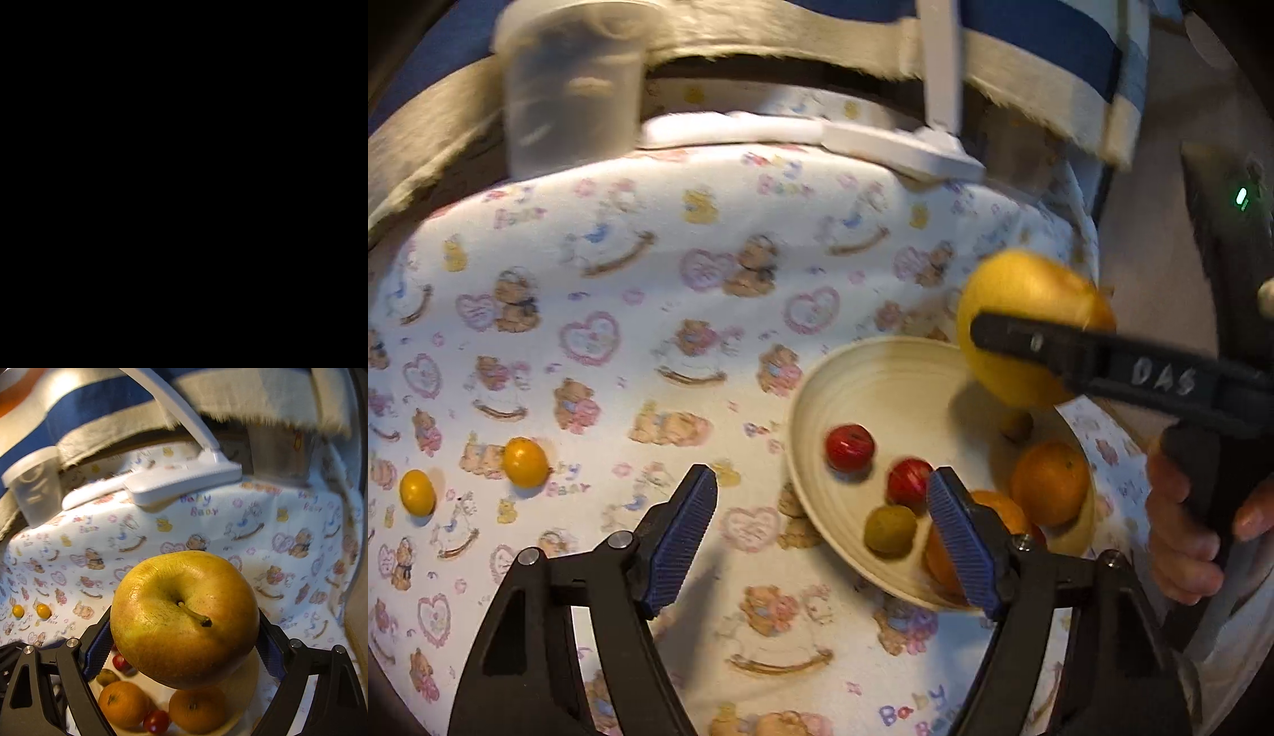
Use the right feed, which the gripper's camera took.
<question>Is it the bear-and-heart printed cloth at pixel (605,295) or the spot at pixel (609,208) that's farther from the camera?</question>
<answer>the bear-and-heart printed cloth at pixel (605,295)</answer>
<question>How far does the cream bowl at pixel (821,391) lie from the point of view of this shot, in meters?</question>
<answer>approx. 0.206 m</answer>
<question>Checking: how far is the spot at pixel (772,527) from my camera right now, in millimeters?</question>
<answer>approx. 155 mm</answer>
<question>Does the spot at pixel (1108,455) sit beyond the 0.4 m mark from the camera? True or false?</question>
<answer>false</answer>
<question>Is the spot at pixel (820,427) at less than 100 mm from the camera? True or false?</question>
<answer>false</answer>
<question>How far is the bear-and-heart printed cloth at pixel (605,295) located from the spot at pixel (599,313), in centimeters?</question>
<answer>approx. 1.1 cm</answer>
